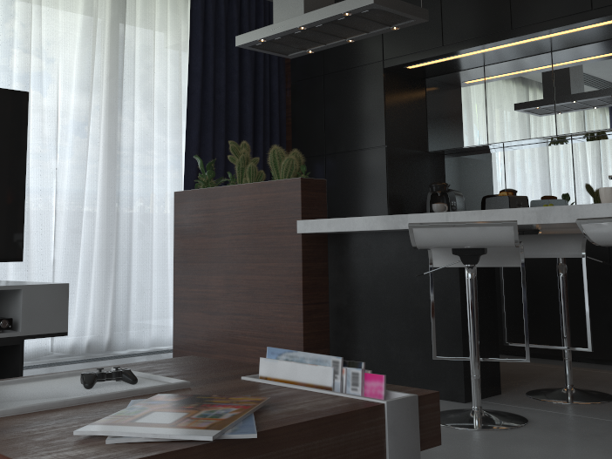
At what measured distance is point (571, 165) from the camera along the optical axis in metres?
5.01

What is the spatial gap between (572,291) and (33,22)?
3.51 m

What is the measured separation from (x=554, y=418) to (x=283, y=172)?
1641 millimetres

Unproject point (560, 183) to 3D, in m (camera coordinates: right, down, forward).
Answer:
(1.66, -0.30, 5.07)

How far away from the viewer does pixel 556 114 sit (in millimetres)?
4868

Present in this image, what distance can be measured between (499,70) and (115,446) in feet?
14.9

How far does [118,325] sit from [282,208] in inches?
69.1

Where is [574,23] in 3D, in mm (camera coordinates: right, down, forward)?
(1511, -1161, 4270)

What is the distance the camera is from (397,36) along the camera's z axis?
5.16 metres

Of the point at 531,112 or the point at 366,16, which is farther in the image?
the point at 531,112

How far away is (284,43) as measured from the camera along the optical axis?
14.3ft

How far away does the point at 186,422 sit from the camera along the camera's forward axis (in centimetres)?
122

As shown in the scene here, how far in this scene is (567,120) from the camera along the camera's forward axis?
4.82m

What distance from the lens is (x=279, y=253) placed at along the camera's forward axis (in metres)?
3.75

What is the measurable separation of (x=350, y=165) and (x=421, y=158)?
20.4 inches

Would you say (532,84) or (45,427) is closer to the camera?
(45,427)

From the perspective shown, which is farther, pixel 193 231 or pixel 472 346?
pixel 193 231

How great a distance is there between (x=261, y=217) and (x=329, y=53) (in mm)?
2198

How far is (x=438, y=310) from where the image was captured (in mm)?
3306

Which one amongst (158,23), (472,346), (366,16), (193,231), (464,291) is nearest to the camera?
(472,346)

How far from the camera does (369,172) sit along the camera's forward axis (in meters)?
5.34

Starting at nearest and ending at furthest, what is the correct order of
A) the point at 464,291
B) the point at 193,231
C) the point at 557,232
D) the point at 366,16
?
the point at 464,291 < the point at 557,232 < the point at 366,16 < the point at 193,231

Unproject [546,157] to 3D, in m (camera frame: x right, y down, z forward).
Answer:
(1.60, -0.48, 5.13)
